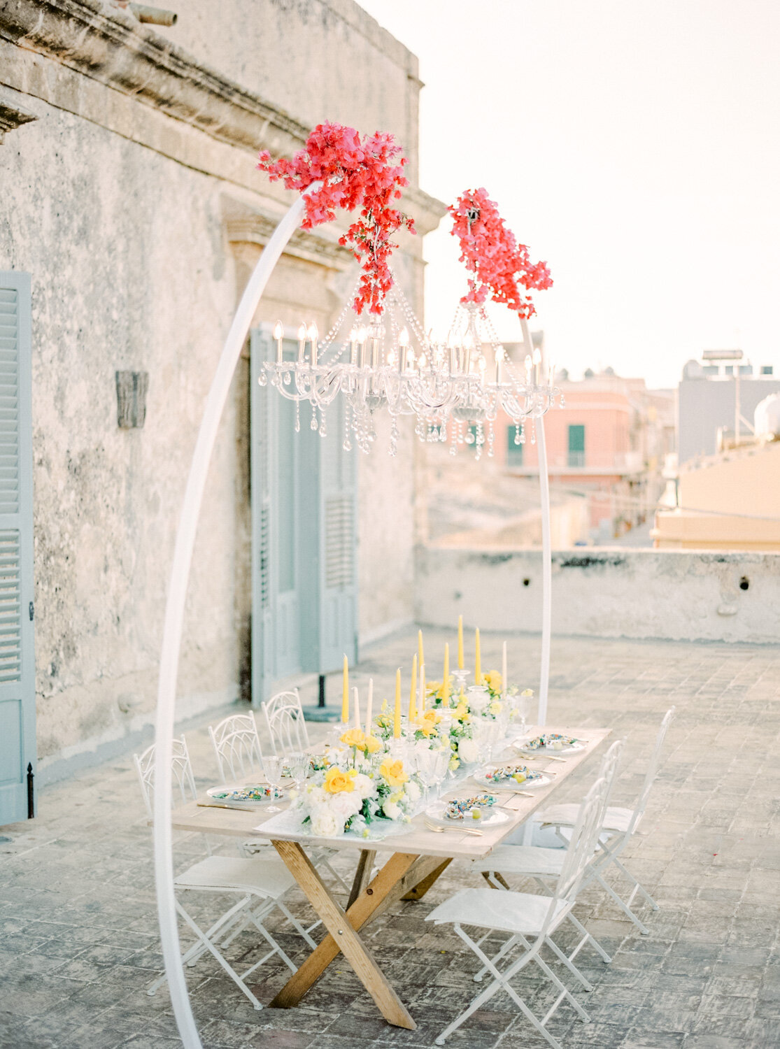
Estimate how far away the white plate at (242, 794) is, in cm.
409.8
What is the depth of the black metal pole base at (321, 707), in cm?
812.5
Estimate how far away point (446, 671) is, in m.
4.926
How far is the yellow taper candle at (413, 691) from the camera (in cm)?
453.9
